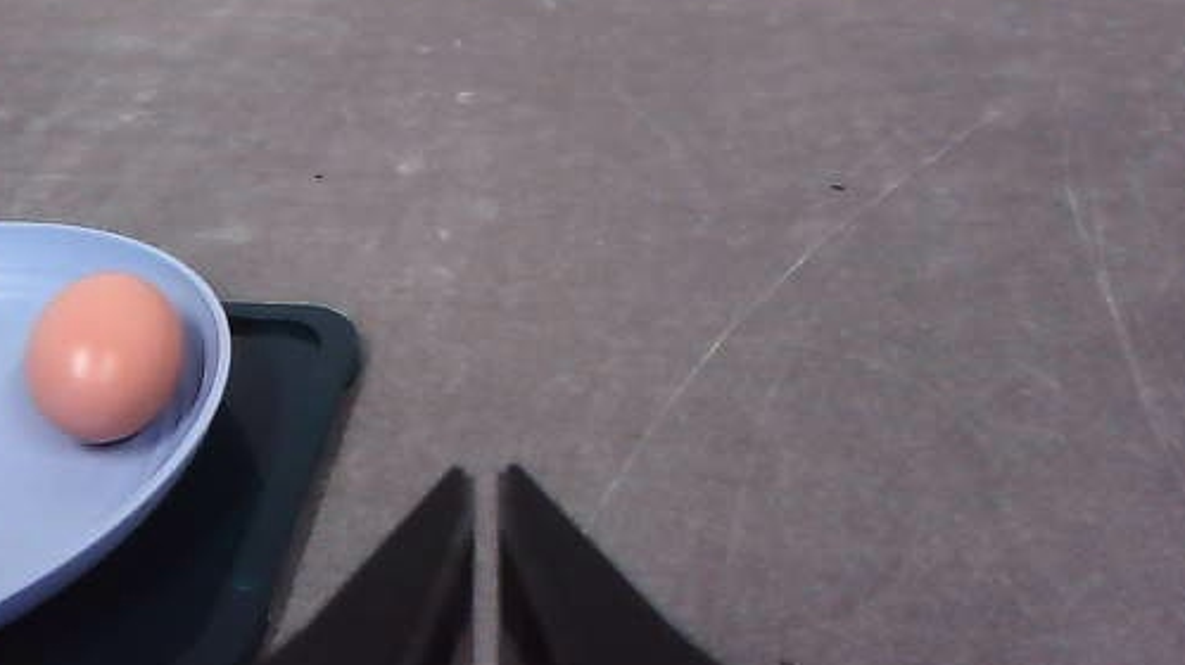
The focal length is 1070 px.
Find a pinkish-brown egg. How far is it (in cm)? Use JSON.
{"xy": [105, 345], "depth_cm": 29.5}
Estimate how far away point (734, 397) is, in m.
0.338
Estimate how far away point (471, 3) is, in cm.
67.7
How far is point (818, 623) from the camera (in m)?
0.265
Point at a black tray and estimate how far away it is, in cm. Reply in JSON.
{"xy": [115, 659], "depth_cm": 25.5}
